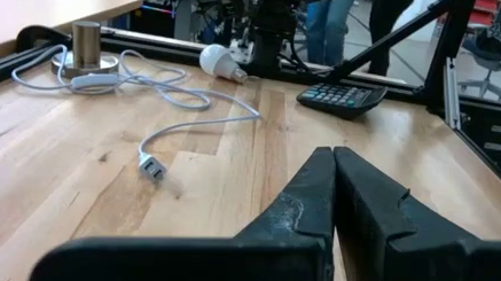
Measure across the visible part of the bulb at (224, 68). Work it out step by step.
Physical size ≈ 8.8 cm
Edge pixels: (204, 48), (237, 81)
Apparent size = sqrt((237 - 204)^2 + (81 - 48)^2) = 47 px
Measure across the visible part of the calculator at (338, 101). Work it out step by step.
Physical size ≈ 13.9 cm
Edge pixels: (297, 99), (376, 104)
Apparent size = sqrt((376 - 297)^2 + (104 - 99)^2) = 79 px
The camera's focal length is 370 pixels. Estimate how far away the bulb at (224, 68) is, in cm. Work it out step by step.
Depth = focal length * physical size / apparent size = 370 * 8.8 / 47 = 69.3 cm
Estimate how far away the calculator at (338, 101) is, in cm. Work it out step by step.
Depth = focal length * physical size / apparent size = 370 * 13.9 / 79 = 65.1 cm
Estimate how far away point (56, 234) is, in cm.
29.5
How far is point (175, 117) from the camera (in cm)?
52.5
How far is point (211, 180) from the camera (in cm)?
40.5
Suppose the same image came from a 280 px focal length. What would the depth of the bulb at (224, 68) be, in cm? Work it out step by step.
Depth = focal length * physical size / apparent size = 280 * 8.8 / 47 = 52.4 cm
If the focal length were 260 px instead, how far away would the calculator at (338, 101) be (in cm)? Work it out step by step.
Depth = focal length * physical size / apparent size = 260 * 13.9 / 79 = 45.7 cm
